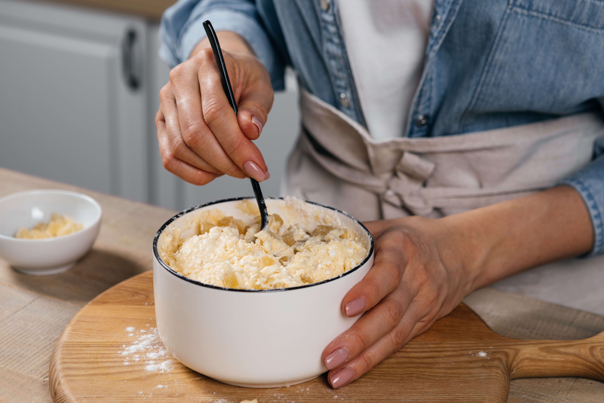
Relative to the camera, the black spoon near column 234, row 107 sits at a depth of 57.0 centimetres.
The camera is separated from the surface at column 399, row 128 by 73.9 centimetres.
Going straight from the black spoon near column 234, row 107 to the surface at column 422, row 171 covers 20.1 centimetres.
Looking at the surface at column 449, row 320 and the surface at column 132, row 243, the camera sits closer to the surface at column 449, row 320.
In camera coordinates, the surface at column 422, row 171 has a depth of 70.2 centimetres.
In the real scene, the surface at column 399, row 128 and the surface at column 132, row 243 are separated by 25.1 centimetres, point to point.
